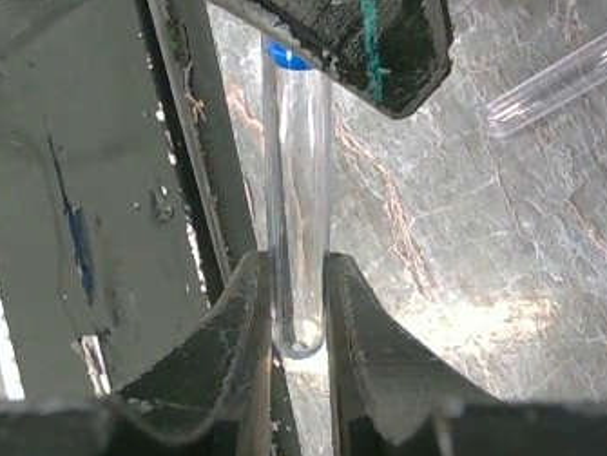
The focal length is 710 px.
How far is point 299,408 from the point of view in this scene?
0.288 m

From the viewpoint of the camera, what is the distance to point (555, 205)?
0.235 metres

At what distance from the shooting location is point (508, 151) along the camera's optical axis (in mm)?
238

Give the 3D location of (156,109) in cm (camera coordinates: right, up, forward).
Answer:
(-6.1, 5.0, 29.4)

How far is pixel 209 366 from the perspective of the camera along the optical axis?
3.52 inches

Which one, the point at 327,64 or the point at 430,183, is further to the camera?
the point at 430,183

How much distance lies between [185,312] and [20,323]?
3.68 inches

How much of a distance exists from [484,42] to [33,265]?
225 millimetres

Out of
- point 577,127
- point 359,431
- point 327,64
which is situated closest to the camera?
point 359,431

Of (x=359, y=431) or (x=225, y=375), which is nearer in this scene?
(x=359, y=431)

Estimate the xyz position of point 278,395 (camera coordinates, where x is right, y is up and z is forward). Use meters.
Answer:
(-0.010, -0.067, 0.293)

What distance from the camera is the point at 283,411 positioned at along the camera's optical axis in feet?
0.959

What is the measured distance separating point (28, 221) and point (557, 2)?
0.246 m

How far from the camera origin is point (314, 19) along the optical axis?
0.344ft

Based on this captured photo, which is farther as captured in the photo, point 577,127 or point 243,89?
point 243,89

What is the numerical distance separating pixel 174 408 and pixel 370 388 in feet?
0.071

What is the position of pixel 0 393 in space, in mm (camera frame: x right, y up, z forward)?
(-148, -81, 354)

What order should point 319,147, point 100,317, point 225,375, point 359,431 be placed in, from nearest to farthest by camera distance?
point 359,431 → point 225,375 → point 319,147 → point 100,317

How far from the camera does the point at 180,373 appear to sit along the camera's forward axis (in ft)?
0.285

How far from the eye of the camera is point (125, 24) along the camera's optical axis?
11.61 inches

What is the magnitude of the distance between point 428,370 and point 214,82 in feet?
0.716

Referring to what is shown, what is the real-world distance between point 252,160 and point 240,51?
0.142ft

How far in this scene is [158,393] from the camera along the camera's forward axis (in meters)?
0.080
